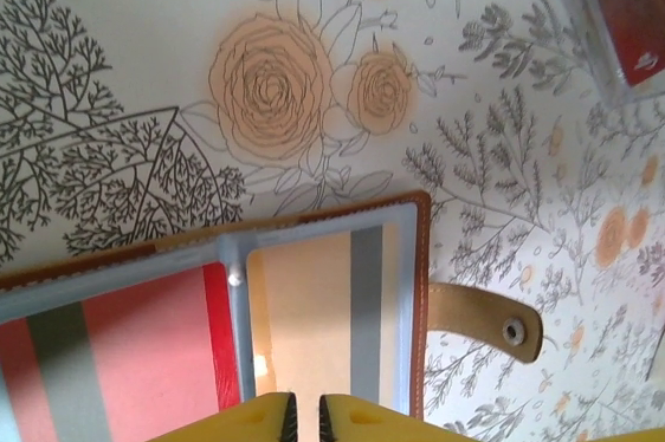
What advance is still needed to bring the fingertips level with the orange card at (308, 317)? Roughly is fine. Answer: 5 cm
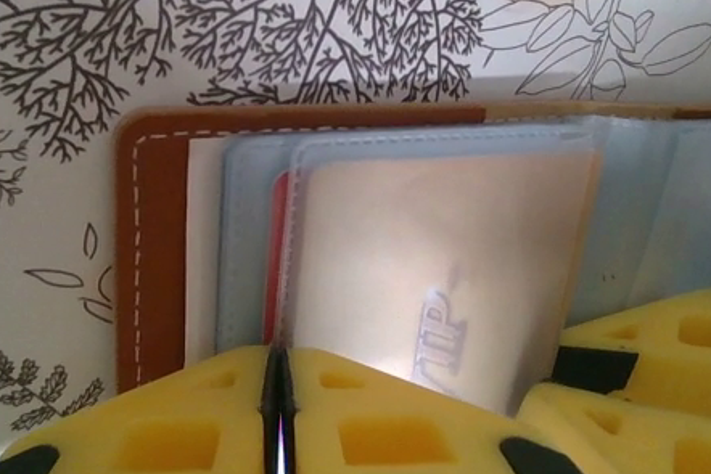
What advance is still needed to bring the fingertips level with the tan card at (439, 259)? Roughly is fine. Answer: 1 cm
